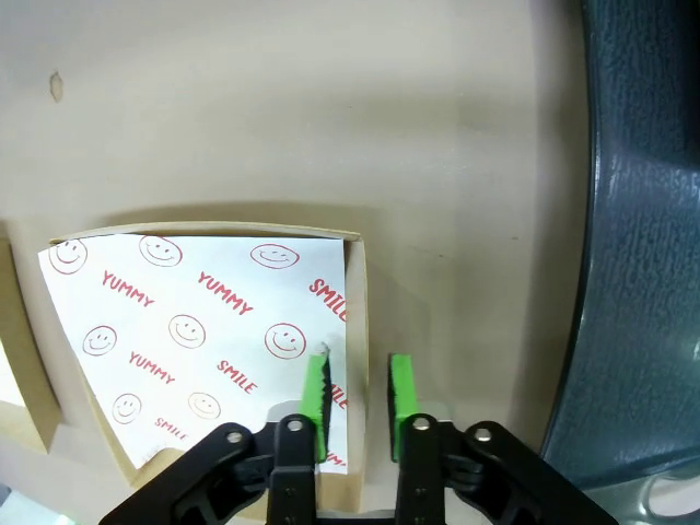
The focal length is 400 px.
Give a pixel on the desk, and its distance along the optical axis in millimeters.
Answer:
(275, 109), 136 millimeters

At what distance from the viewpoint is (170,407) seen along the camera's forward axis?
0.598ft

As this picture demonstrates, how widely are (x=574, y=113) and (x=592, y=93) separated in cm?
1.1

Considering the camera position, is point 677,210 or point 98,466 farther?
point 98,466

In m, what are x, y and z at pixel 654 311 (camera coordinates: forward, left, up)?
(0.141, -0.133, -0.018)

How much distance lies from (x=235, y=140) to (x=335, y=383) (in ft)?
0.354

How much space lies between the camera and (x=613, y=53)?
4.41 inches

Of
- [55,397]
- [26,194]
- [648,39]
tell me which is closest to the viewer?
[648,39]

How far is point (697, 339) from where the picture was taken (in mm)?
142

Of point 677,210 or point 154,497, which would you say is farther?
point 677,210

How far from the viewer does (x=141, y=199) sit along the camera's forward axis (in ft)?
0.495

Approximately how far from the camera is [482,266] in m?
0.148

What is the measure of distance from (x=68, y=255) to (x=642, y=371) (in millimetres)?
259

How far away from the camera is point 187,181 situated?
0.482 feet

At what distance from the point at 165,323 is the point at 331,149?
0.106 meters

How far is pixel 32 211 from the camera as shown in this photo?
0.158m

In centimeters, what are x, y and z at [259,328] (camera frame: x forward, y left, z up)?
(16.2, 4.0, -2.4)

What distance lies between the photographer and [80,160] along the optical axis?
147 millimetres
